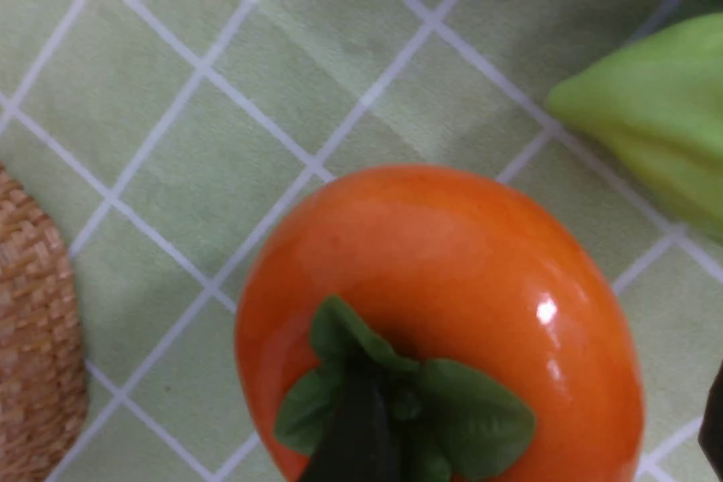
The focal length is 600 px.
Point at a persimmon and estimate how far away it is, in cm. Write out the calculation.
Position in the image: (426, 286)
Edge pixels: (237, 323), (626, 323)
Size in pixels = 626 - 237 = 389 px
Real size ≈ 7.2 cm
Distance from the camera = focal length * real size / size in pixels = 600 * 7.2 / 389 = 11.1 cm
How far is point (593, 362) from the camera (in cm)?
9.9
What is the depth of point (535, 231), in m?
0.104
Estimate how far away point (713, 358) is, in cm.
15.1
